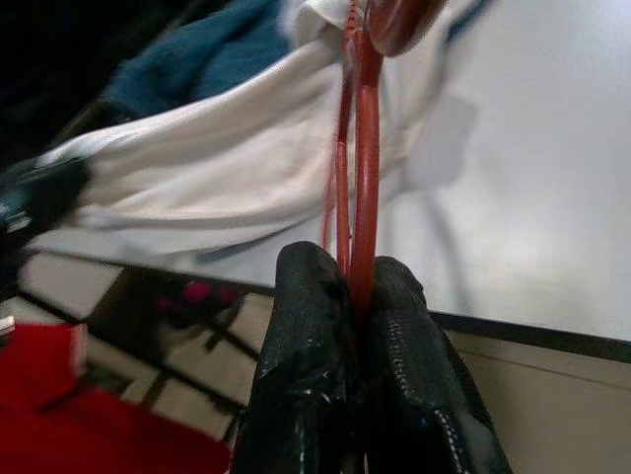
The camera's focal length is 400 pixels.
Distance of the surface at 520,132 from the lens? Answer in centimetres. No need to be exact. Spell it out. -> Twenty-one centimetres
Which is the closer of the two, the surface at 214,236 or the surface at 321,288? -> The surface at 321,288
Depth of the surface at 595,234 from the viewer? Answer in centimetres. No need to be exact. Spell it out. -> Sixteen centimetres
For this image, is the surface at 543,135 less than 10 centimetres away from the camera? -> No
Can you tell if the surface at 57,180 is more than 10 centimetres away from the camera? -> Yes
What's the range from the camera to the surface at 482,276? Answer in centimetres. No need to be exact. Spell it out. -> Eighteen centimetres
What is the distance between the surface at 482,276 and the surface at 543,135, measured point to point? Answer in centimetres. No need to be exact. Spell it out. -> Nine centimetres
